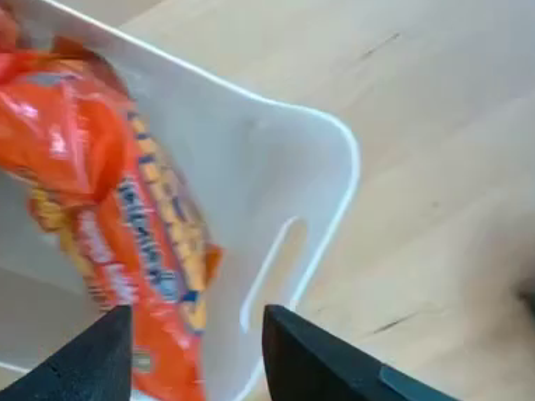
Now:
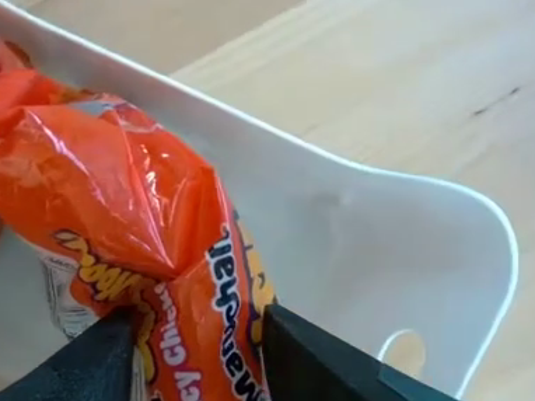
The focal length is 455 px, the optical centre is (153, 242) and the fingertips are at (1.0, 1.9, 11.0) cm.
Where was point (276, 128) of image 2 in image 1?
[206, 71]
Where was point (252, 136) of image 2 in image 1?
[189, 77]
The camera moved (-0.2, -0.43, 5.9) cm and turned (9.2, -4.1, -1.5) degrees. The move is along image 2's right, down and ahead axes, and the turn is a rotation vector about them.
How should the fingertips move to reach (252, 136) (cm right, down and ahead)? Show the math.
Same point in image 1: (189, 77)
Lens distortion: small
With the camera's turn undone = (189, 77) rotated by (-9.2, 4.1, 1.5) degrees = (223, 156)
Disparity in x = 223 - 252 = -29 px
Pixels from centre = 223 - 153 = 70 px
Depth = (focal length * move right - pixels from centre * move ahead) / disparity = (455 * (-0.2) - 70 * 5.9) / (-29) = (-91 - 413) / (-29) = -504 / (-29) = 17.4 cm
Right of the camera = (x - centre x) * depth / focal length = (252 - 153) * 17.4 / 455 = 3.8 cm
Down from the camera = (y - centre y) * depth / focal length = (136 - 242) * 17.4 / 455 = -4.1 cm
Offset = (right, down, depth) - fingertips = (3.8, -4.1, 17.4) - (1.0, 1.9, 11.0) = (2.8, -6.0, 6.4) cm
Would closing now pinch that exact spot? no
